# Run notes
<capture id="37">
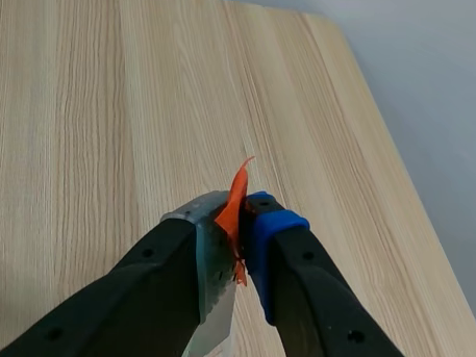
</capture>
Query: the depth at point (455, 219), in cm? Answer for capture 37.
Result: ~97.4 centimeters
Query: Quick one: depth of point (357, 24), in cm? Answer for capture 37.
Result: ~75.6 centimeters
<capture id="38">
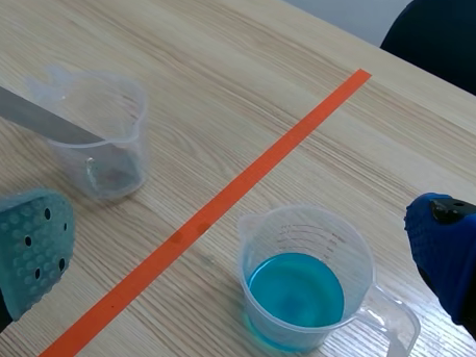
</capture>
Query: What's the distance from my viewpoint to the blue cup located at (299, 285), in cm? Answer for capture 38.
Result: ~32.0 centimeters
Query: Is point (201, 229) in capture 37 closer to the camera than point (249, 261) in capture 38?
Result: yes
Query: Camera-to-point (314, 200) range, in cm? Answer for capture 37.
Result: ~52.5 centimeters
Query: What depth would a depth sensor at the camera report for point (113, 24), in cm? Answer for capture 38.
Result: ~58.0 centimeters
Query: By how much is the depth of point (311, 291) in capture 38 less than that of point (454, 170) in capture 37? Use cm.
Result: 56.2 centimeters
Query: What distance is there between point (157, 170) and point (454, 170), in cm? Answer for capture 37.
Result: ~70.3 centimeters
